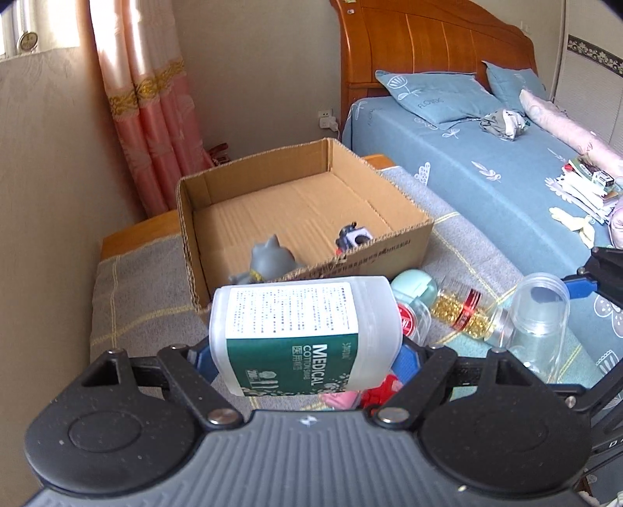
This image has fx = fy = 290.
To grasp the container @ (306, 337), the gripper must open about 50 millimetres.
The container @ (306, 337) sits 108 millimetres from the camera.
